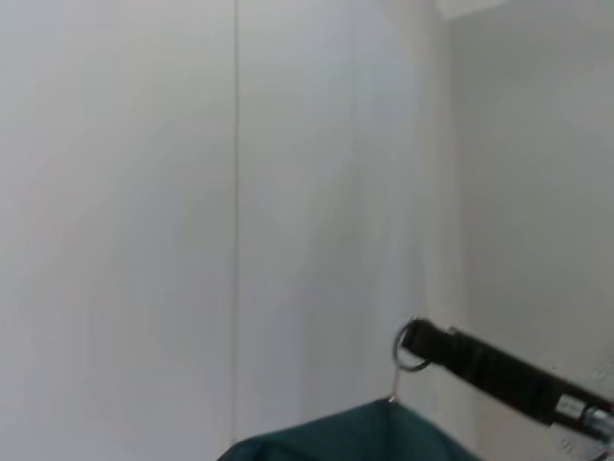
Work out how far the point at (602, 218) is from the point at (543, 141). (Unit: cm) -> 25 centimetres.
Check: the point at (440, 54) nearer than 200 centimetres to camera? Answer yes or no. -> Yes.
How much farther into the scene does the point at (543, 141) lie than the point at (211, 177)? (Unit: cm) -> 86 centimetres.
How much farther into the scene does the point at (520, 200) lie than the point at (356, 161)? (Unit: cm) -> 52 centimetres.
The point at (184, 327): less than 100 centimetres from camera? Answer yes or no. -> Yes.
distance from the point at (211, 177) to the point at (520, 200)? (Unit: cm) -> 111 centimetres.
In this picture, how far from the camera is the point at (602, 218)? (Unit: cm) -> 145 centimetres.
